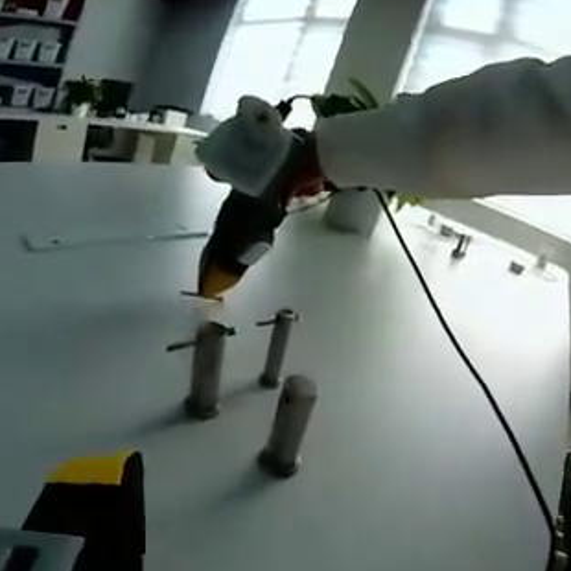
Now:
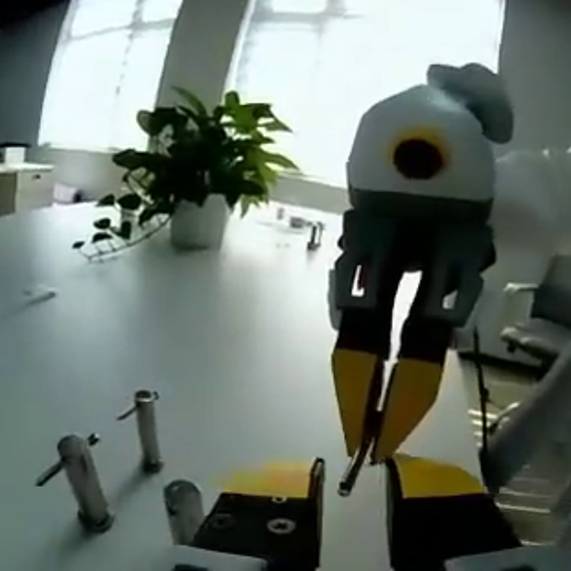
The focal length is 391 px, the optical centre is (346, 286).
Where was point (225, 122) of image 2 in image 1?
hidden
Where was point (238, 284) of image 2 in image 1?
[381, 270]
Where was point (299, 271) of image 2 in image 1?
[441, 272]
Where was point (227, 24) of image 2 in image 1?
[399, 32]
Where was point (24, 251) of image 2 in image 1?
[182, 197]
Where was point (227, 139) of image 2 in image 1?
hidden
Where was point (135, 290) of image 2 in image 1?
[285, 250]
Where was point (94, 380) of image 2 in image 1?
[233, 307]
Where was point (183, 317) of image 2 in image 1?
[326, 282]
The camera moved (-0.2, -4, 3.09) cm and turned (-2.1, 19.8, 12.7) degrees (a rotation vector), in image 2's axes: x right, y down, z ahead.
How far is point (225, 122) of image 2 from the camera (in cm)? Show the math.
In image 1: hidden, so can't triangulate
Estimated depth ≈ 78.4 cm
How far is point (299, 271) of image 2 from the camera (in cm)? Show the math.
In image 1: (441, 272)
Lens distortion: small
Corrected for the turn = (441, 272) rotated by (2.1, -19.8, -12.7) degrees = (298, 253)
Parallax in y = 253 - 271 = -18 px
Pixels from centre = 253 - 286 = -33 px
Depth = (focal length · move down - pixels from centre · move ahead) / parallax = (391 · (-4) - (-33) · 3.09) / (-18) = (-1564 - (-101.97)) / (-18) = -1462.03 / (-18) = 81.2 cm
